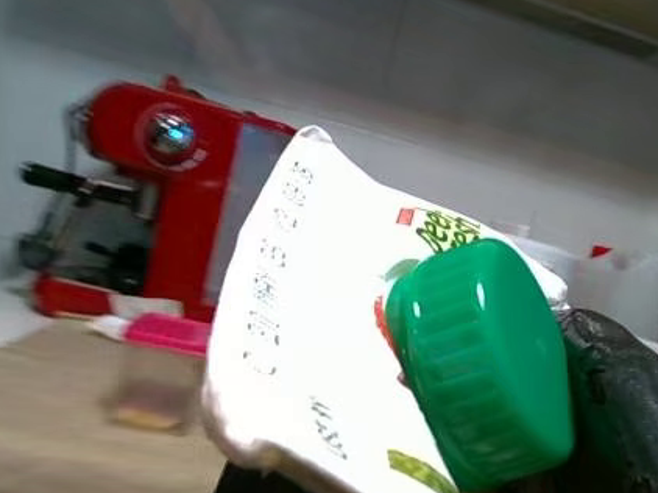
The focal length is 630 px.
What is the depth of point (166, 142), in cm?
70.7
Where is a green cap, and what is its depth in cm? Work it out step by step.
Position in the image: (471, 323)
Edge pixels: (444, 253), (528, 473)
Span in pixels = √((528 − 444)² + (473 − 253)²) = 235 px
Real span ≈ 2.6 cm
Depth = focal length × real span / span in pixels = 630 × 2.6 / 235 = 7.0 cm
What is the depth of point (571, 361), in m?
0.077
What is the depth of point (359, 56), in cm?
95.6
